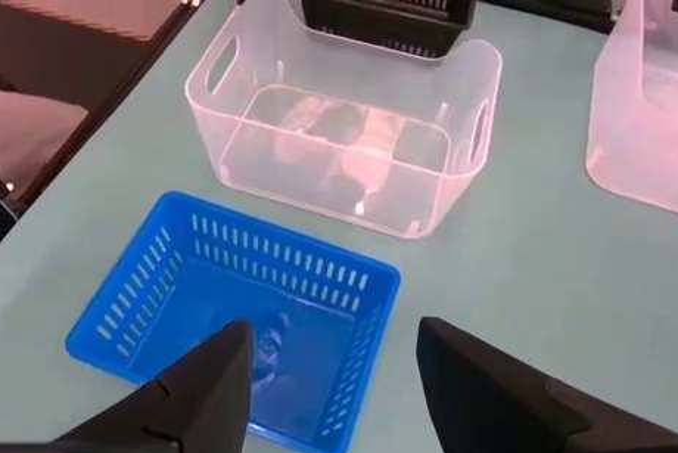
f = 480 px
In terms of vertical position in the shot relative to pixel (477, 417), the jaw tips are further up.
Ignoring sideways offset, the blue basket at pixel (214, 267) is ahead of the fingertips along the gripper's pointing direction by 215 mm.
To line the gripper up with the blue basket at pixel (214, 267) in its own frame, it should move 72 mm to the left and 63 mm down.
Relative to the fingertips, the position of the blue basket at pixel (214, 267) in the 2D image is higher.
